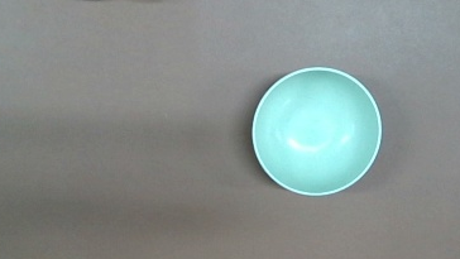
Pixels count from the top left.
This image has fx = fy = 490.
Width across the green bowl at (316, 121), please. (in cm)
13.8
